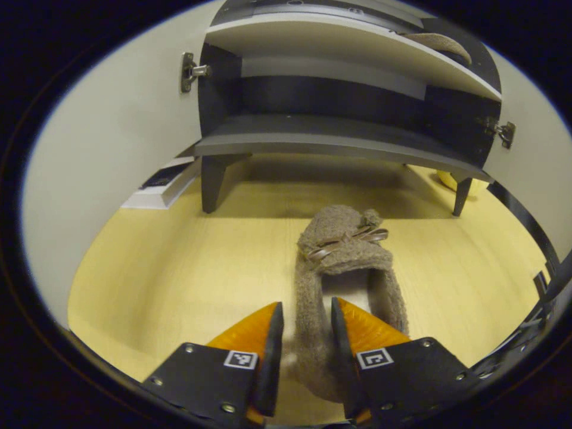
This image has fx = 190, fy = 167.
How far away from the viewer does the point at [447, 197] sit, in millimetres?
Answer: It's roughly 327 millimetres from the lens.
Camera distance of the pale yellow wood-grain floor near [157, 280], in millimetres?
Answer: 184 millimetres.
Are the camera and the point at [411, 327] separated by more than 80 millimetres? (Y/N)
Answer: Y
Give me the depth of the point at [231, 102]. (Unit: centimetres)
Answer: Depth: 29.5 centimetres.
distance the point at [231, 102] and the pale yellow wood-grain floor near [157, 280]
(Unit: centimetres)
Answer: Looks like 35.7 centimetres.
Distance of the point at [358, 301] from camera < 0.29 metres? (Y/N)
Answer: Y
